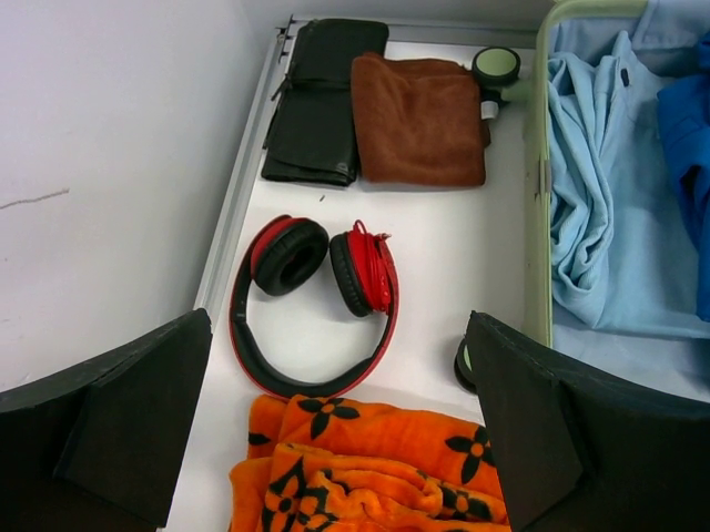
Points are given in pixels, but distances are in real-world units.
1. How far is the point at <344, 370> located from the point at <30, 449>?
39.8 centimeters.
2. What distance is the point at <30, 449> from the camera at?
6.6 centimeters.
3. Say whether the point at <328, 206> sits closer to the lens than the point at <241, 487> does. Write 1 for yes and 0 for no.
0
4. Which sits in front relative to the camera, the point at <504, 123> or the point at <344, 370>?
The point at <344, 370>.
